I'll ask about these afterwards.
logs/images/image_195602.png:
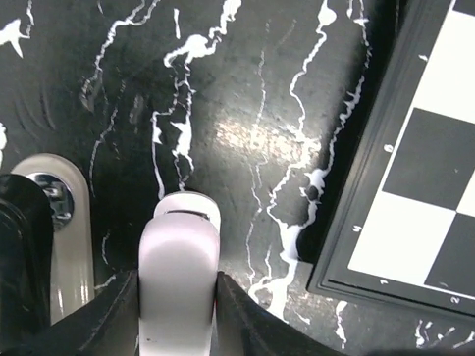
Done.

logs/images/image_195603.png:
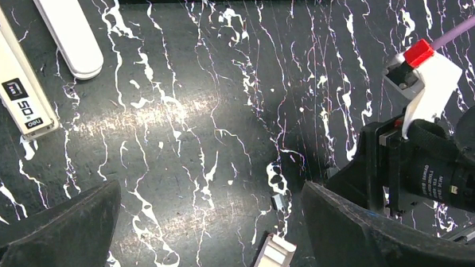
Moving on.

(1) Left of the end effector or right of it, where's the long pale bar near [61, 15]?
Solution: left
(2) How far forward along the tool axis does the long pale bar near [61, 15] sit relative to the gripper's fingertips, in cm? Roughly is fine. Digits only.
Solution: 17
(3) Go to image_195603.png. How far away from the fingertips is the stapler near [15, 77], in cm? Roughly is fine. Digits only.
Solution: 20
